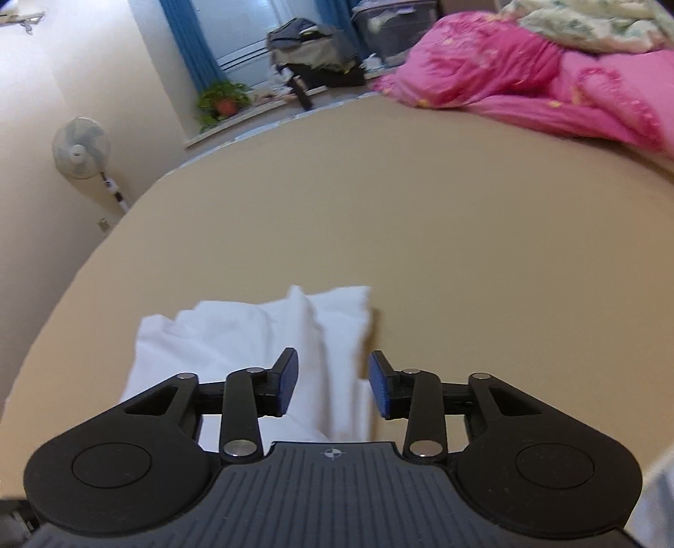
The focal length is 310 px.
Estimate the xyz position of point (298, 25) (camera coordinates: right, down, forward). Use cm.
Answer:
(-23.5, -166.4, 153.5)

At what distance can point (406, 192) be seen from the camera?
0.462 m

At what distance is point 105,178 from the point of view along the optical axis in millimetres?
1546

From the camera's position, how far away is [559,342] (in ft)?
0.682

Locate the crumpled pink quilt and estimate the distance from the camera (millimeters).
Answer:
[527,80], 552 millimeters

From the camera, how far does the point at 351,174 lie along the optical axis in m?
0.575

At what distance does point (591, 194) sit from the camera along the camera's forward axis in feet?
1.085

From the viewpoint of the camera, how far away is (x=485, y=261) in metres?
0.305

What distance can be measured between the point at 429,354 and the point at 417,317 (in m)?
0.043

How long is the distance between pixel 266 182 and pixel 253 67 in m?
1.953

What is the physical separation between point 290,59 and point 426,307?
1997 millimetres

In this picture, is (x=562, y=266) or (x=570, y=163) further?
(x=570, y=163)

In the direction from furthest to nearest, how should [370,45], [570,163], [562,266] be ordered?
[370,45] → [570,163] → [562,266]

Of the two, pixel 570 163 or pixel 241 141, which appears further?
pixel 241 141

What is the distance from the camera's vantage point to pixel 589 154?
41.5 centimetres

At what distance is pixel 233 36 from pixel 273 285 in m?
2.468

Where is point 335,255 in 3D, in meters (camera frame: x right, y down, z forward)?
(0.001, -0.032, 0.391)

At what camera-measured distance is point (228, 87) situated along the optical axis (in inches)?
71.40
